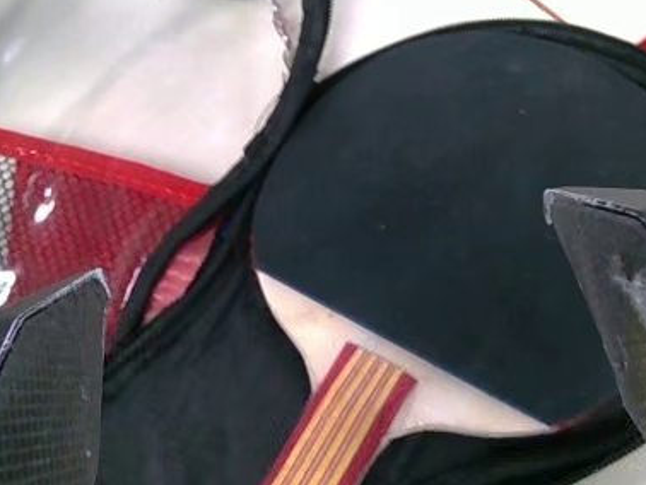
how far apart the surface at (60, 409) and the surface at (161, 345)
a) 0.093 meters
b) 0.138 meters
b
how far apart the surface at (132, 291) and the surface at (187, 419)
a) 0.052 meters
b) 0.016 meters
c) 0.029 meters
d) 0.094 meters
a
how far apart the surface at (450, 444) and the surface at (52, 93)
a) 0.303 meters
b) 0.216 meters
c) 0.596 meters
d) 0.425 meters
b
Which is the far one, the surface at (450, 444) or the surface at (60, 409)?
a) the surface at (60, 409)
b) the surface at (450, 444)
b
State how much farther from the camera the surface at (52, 93) is than the surface at (187, 419).
a) 0.078 meters
b) 0.171 meters
a
For this image, determine the depth of the surface at (132, 291).
a) 0.137 meters
b) 0.232 meters
b
